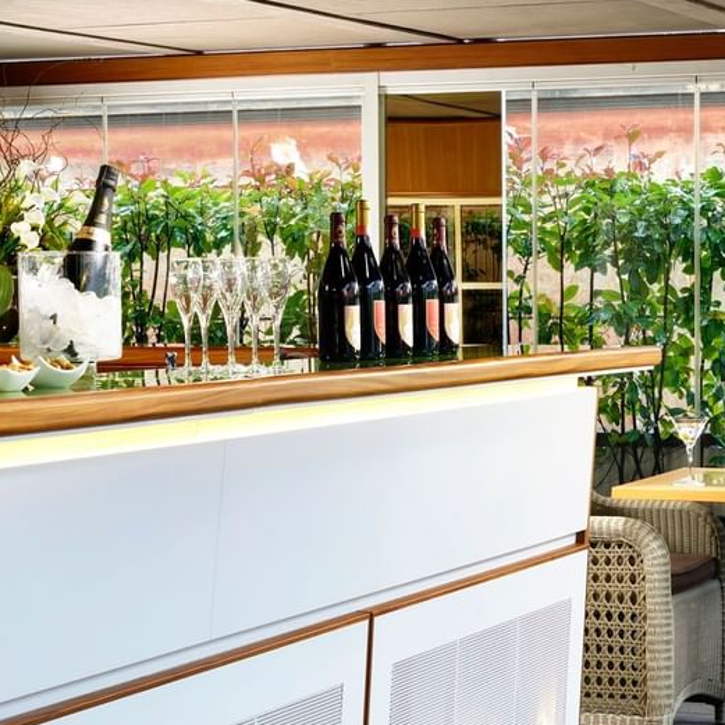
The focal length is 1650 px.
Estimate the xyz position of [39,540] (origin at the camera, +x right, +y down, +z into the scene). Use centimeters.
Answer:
(-47, 26, 242)

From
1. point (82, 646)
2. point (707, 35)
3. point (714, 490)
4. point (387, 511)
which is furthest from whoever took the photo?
point (707, 35)

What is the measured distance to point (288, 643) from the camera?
3.03m

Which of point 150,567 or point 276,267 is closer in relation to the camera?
point 150,567

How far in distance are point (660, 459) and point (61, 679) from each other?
7.10 metres

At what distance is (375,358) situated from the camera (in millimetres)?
3822

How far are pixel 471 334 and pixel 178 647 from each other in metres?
7.37

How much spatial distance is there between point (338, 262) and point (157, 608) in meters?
1.46

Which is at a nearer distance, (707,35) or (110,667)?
(110,667)

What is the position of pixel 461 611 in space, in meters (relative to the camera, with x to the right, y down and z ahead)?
(0.22, 0.55, 3.64)

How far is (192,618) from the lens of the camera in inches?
109

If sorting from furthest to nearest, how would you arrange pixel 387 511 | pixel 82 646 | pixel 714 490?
pixel 714 490 > pixel 387 511 > pixel 82 646

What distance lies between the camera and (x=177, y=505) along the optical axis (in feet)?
8.95

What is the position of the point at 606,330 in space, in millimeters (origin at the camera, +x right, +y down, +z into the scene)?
(1337, -176, 9045)

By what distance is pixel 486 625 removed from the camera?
3.75 meters

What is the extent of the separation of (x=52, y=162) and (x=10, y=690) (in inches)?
298

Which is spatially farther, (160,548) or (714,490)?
(714,490)

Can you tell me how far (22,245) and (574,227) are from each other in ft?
15.0

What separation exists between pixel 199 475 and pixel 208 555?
0.15m

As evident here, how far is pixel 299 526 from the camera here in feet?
10.1

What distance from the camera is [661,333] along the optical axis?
29.3ft

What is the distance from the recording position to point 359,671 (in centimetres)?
326

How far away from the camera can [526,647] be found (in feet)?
13.0
